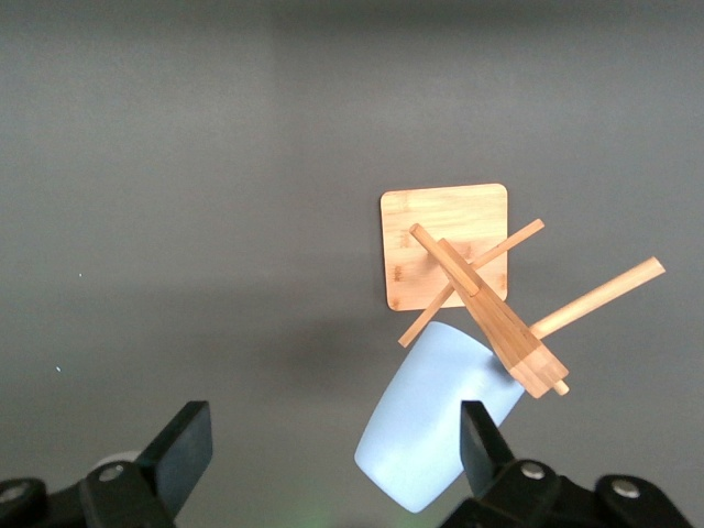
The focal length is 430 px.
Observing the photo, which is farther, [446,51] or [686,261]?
[686,261]

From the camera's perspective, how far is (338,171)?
1.793ft

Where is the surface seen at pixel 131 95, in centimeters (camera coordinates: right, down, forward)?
(-28.3, -21.5, 53.2)

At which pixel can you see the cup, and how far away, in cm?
(435, 422), 26.0 cm

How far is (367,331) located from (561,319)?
1.190 feet

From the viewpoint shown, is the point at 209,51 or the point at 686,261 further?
the point at 686,261

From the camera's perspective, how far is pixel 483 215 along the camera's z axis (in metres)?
0.546

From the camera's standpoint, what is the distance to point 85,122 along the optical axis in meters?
0.541

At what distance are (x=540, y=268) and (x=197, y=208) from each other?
0.465m

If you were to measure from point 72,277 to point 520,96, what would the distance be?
0.644m

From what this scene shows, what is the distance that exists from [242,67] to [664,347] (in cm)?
67.9

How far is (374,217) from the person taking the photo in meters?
0.559

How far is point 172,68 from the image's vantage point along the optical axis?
524 millimetres

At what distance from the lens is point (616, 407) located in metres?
0.613

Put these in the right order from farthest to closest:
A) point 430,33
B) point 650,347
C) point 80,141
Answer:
point 650,347, point 80,141, point 430,33

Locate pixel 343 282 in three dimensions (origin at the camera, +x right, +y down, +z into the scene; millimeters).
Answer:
(-16, 22, 580)

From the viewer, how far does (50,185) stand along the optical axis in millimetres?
561

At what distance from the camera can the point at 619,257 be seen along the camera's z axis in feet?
1.848
